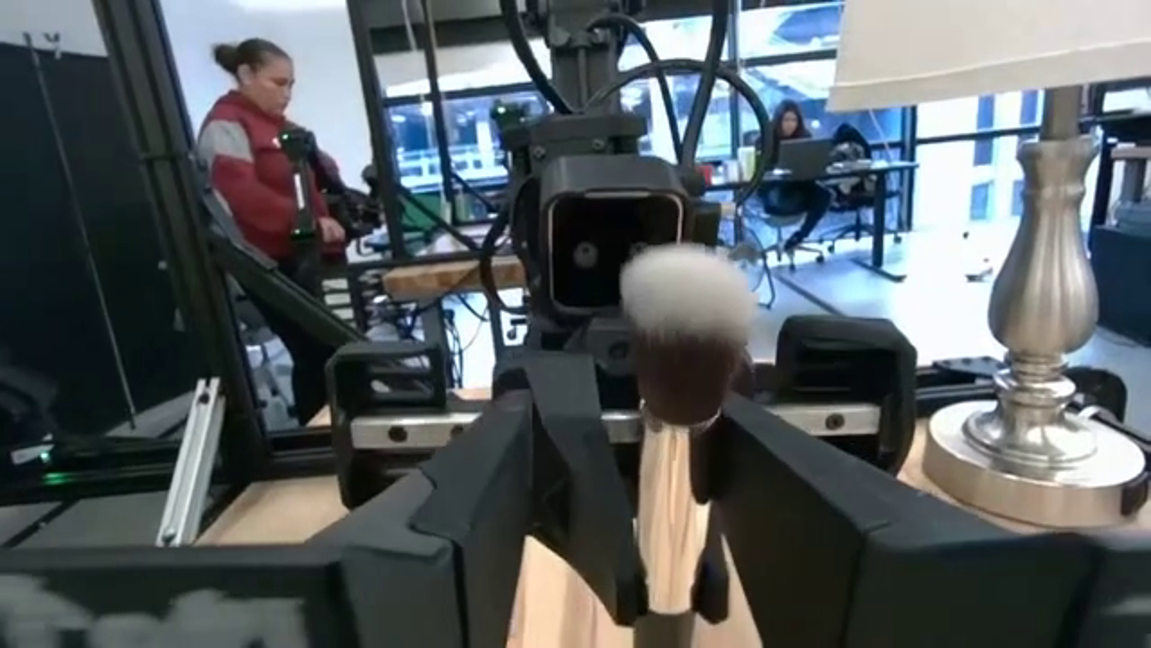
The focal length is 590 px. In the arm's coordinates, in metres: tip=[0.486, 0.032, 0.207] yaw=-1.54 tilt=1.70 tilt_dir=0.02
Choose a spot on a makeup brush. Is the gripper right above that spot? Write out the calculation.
Makeup brush: pixel (686, 296)
Going straight down, the gripper lands at: (642, 541)
Error right in the picture ≈ 0.008 m
Error up in the picture ≈ -0.026 m (as if seen from straight overhead; perspective puts the point's pixel above the landing spot)
Picture right, in the arm's axes = (cos(yaw), sin(yaw)) = (cos(-1.54), sin(-1.54)) = (0.031, -1.000)
Picture up, in the arm's axes = (-sin(yaw), cos(yaw)) = (1.000, 0.031)
Move = error right * picture right + error up * picture up = 0.008 * (0.031, -1.000) + (-0.026) * (1.000, 0.031) = (-0.026, -0.009) m
Goal = tip + move = (0.486, 0.032) + (-0.026, -0.009) = (0.460, 0.023) m
Length of the move = sqrt((-0.026)^2 + (-0.009)^2) = 0.028 m
Lined up (within 0.02 m)? 0.028 >= 0.02, so no
